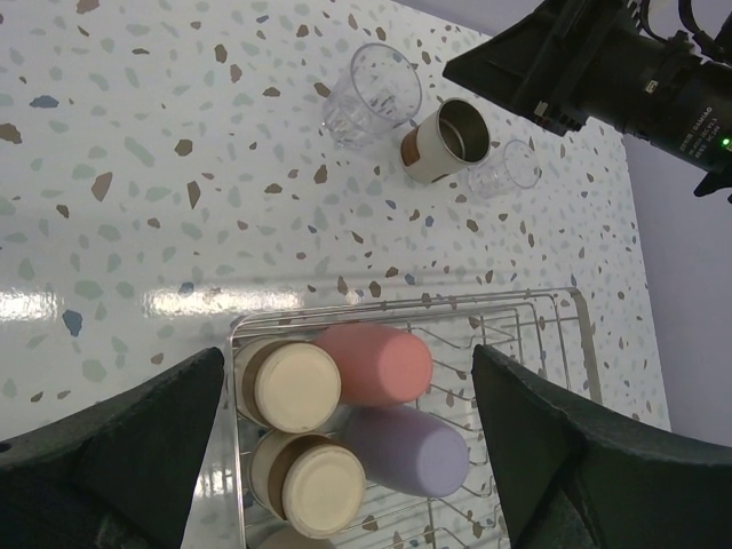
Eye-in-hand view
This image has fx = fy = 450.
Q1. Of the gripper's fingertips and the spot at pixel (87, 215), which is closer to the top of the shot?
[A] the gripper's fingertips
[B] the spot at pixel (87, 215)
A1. [B] the spot at pixel (87, 215)

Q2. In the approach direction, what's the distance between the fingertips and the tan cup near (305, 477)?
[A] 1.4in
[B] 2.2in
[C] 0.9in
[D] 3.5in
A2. [C] 0.9in

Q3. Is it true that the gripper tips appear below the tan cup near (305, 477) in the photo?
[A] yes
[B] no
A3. [B] no

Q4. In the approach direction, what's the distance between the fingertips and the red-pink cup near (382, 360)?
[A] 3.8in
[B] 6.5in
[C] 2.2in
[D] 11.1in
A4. [A] 3.8in

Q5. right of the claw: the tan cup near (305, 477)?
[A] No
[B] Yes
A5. [A] No

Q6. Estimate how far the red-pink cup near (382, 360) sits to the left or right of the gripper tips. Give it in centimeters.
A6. Right by 1.6cm

